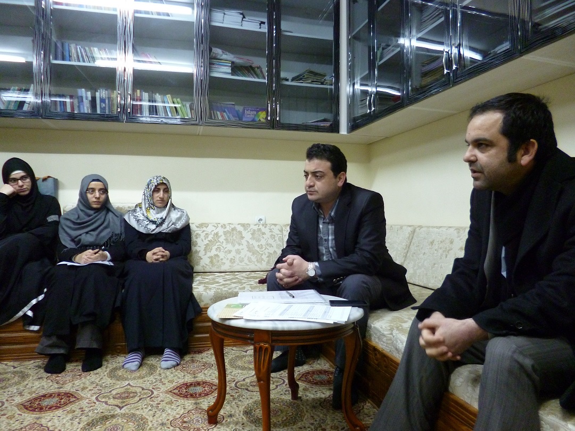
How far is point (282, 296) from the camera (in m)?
1.57
